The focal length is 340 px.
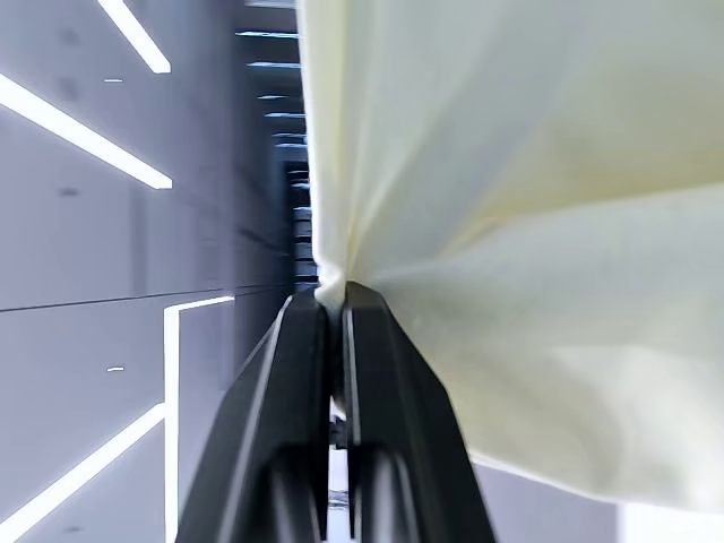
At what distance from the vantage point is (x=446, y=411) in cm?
6.0

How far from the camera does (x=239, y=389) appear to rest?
61mm

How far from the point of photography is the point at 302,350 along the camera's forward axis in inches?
2.60

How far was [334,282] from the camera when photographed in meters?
0.08

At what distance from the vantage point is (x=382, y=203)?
0.307 ft

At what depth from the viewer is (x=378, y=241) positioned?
9.2 cm

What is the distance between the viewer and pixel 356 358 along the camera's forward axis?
0.213 ft
